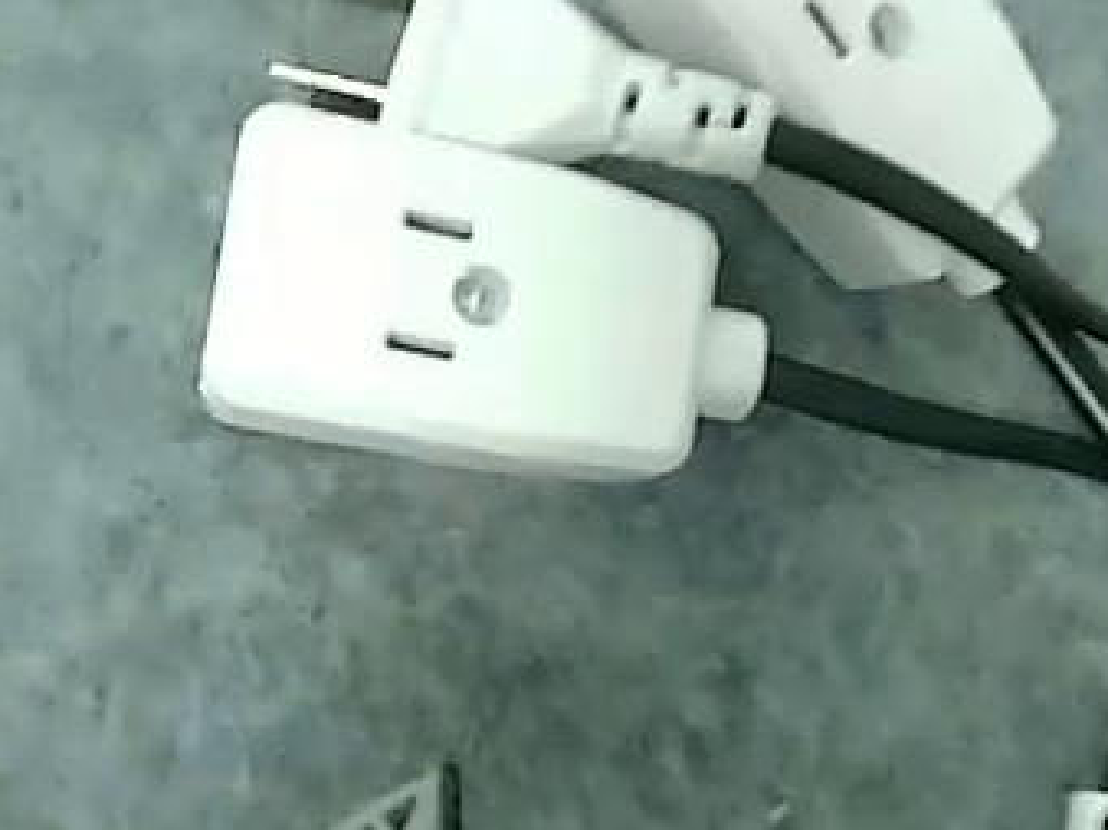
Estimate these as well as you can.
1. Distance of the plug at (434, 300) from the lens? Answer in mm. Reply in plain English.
145 mm or so.
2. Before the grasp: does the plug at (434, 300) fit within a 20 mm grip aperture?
No
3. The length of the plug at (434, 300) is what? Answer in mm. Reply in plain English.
About 56 mm, I think.
